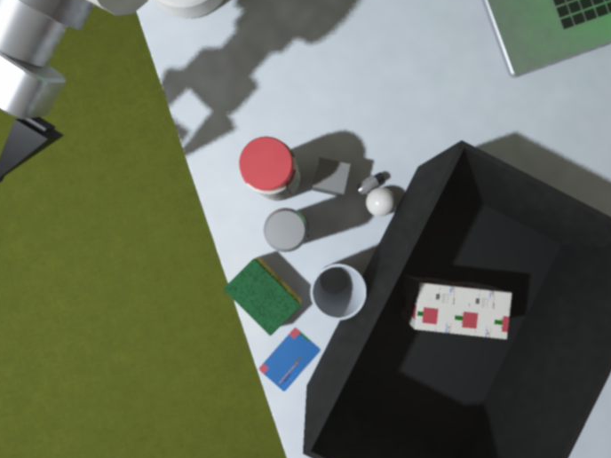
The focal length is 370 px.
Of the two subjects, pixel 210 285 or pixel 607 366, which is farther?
pixel 210 285

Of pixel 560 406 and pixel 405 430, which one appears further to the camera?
pixel 405 430

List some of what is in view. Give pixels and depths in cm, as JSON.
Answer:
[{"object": "jar", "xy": [269, 168], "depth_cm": 42.9}, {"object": "box", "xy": [456, 307], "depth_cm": 47.7}, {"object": "plug", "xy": [370, 183], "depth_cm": 54.2}, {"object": "block", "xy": [331, 177], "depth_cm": 51.0}]

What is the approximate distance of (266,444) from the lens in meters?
1.33

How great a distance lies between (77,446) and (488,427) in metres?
1.45

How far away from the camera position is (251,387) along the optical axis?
52.38 inches

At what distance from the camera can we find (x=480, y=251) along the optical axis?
555mm

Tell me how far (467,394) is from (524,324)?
139 mm

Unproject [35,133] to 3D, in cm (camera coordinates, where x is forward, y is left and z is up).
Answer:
(36.1, 25.9, 9.1)

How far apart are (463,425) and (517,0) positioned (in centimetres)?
65.8

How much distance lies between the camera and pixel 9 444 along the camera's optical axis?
1.35 meters

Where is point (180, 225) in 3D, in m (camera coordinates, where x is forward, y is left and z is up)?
(1.337, 0.449, 0.014)

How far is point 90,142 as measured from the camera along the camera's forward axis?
4.414 ft

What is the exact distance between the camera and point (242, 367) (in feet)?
4.37

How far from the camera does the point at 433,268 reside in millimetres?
557

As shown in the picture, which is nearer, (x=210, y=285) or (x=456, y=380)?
(x=456, y=380)

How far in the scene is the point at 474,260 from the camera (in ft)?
1.82

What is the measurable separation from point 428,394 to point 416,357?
2.38 inches
